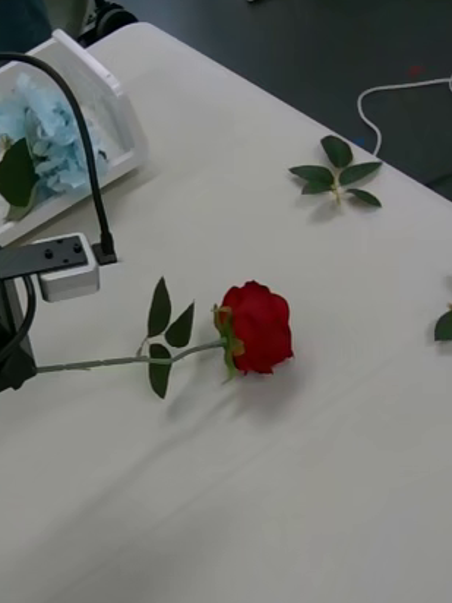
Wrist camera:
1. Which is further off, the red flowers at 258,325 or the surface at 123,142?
The surface at 123,142, I'd say.
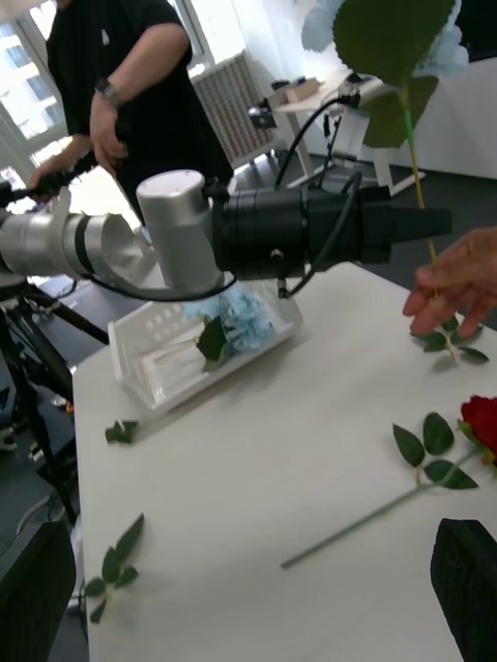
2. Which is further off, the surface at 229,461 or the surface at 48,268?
The surface at 229,461, I'd say.
